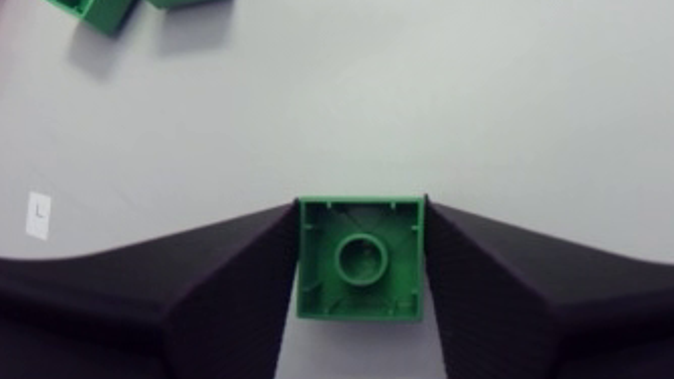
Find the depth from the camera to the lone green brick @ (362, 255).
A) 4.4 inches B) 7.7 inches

A)

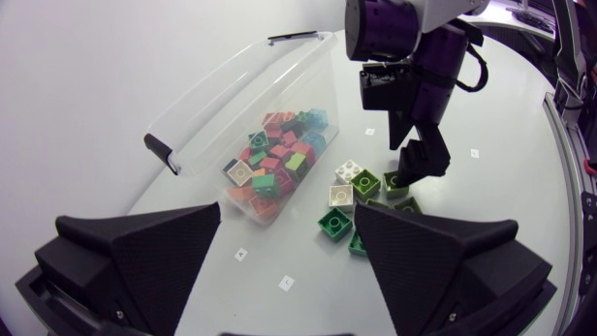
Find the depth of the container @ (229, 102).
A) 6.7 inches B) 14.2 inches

B)

